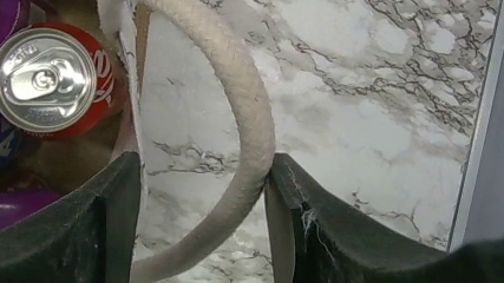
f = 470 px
Would the gripper have to move left or right to meet the red can near (45, 83)?
left
